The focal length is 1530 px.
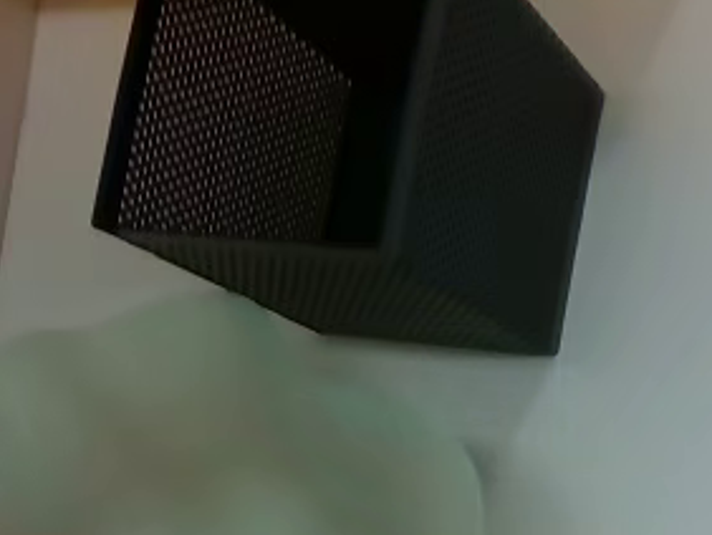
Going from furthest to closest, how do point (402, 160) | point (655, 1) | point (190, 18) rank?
point (655, 1) > point (190, 18) > point (402, 160)

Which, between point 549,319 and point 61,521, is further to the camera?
point 61,521

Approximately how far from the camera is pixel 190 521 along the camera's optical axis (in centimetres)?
42.0

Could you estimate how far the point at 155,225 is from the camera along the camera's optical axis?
0.350 m

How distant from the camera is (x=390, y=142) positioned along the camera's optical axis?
1.404 ft

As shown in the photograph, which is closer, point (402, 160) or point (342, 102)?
point (402, 160)

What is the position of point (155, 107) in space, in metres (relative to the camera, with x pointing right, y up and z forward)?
(-0.045, 0.036, 0.349)

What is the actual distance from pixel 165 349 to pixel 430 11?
13.3cm

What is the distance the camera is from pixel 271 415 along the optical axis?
1.265ft

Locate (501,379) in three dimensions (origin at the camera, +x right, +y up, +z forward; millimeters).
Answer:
(38, -29, 401)

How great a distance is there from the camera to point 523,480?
39.1cm

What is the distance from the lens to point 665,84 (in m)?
0.403

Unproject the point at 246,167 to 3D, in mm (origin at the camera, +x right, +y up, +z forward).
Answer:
(-27, 25, 386)

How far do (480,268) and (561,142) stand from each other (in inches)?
2.15

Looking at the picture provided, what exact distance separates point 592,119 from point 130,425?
14.6 cm

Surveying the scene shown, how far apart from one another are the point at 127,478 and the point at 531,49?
6.46 inches

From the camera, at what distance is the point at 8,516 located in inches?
17.16

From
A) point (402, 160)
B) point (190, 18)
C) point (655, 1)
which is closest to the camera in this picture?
point (402, 160)

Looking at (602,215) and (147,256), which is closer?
(602,215)

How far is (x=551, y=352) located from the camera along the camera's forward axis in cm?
39.2

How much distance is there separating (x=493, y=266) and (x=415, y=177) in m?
0.049

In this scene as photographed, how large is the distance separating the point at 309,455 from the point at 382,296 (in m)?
0.056

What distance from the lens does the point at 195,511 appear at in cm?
41.9
